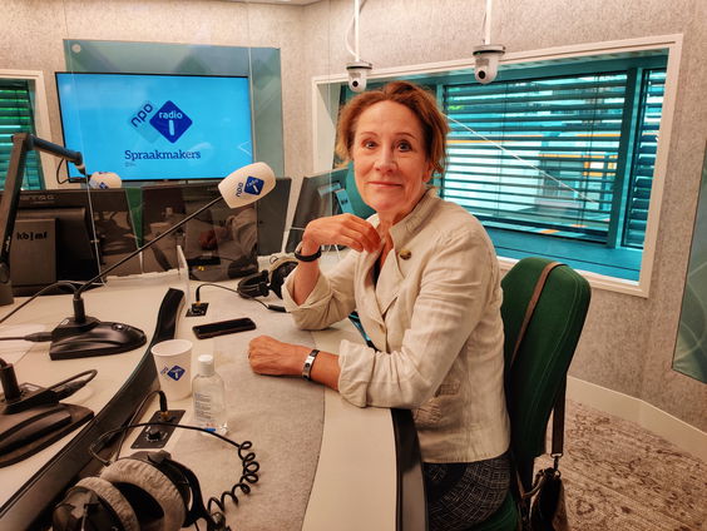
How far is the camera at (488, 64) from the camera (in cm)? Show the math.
Edges: (487, 44), (487, 84)
Real span ~ 18.6 cm
Apparent span = 84 - 44 = 40 px
Focal length ~ 550 px
Distance from the camera = focal length * real span / apparent span = 550 * 18.6 / 40 = 255.8 cm
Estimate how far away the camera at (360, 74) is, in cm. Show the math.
Edges: (359, 60), (359, 92)
Real span ~ 18.5 cm
Apparent span = 92 - 60 = 32 px
Distance from the camera = focal length * real span / apparent span = 550 * 18.5 / 32 = 318.0 cm
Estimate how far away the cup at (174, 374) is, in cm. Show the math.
Edges: (172, 339), (172, 401)
Real span ~ 11.2 cm
Apparent span = 401 - 339 = 62 px
Distance from the camera = focal length * real span / apparent span = 550 * 11.2 / 62 = 99.4 cm
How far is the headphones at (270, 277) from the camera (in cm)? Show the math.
Edges: (240, 295), (297, 260)
Real span ~ 20.1 cm
Apparent span = sqrt((297 - 240)**2 + (295 - 260)**2) = 67 px
Distance from the camera = focal length * real span / apparent span = 550 * 20.1 / 67 = 165.0 cm
